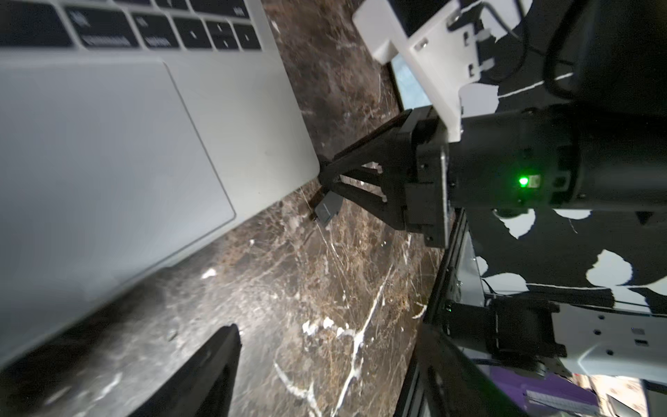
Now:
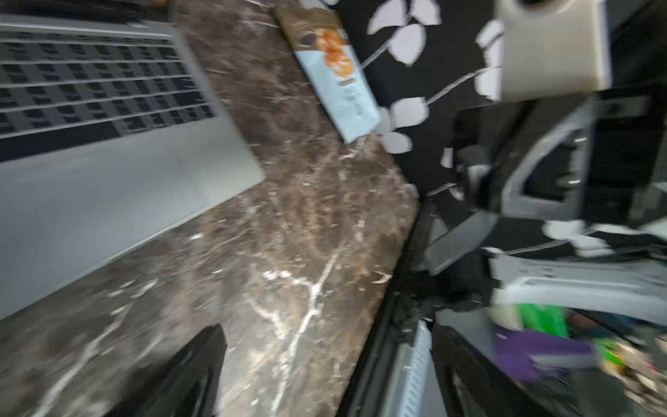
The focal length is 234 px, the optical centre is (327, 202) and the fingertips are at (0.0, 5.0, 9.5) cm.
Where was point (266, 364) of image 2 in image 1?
out of view
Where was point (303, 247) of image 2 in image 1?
[351, 279]
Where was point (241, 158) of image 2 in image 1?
[294, 132]
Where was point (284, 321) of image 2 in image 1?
[321, 396]
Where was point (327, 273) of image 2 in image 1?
[372, 313]
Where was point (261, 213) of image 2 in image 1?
[305, 228]
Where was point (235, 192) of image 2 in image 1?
[275, 197]
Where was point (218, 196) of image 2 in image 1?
[250, 204]
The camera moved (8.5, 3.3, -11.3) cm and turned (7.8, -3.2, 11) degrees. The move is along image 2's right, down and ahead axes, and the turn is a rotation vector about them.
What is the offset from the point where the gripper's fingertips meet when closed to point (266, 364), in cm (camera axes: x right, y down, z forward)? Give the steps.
Match in image 1: out of view, so can't triangulate
Depth by eye ≈ 24.7 cm
Right of the camera ≈ -6.5 cm
Down from the camera ≈ 16.0 cm
Offset = (right, down, depth) − fingertips = (-6.5, 16.0, 24.7) − (0.0, 5.0, 9.5) = (-6.5, 11.0, 15.2) cm
If I closed now, would that point be between the fingertips? no
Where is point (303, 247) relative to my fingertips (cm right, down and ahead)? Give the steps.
Match in image 1: (351, 279)
Lens distortion: small
With the camera's turn undone = (351, 279) rotated by (-7.8, 3.2, -11) degrees = (384, 309)
Disparity in x = 384 − 303 = 81 px
Pixels from centre = 384 − 327 = 57 px
Depth = (focal length × move right − pixels from centre × move ahead) / disparity = (234 × 8.5 − 57 × (-11.3)) / 81 = (1989 − (-644.1)) / 81 = 2633.1 / 81 = 32.5 cm
Right of the camera ≈ -3.3 cm
Down from the camera ≈ 5.9 cm
Offset = (right, down, depth) − fingertips = (-3.3, 5.9, 32.5) − (0.0, 5.0, 9.5) = (-3.3, 0.9, 23.0) cm
If I closed now, would that point be between the fingertips? no
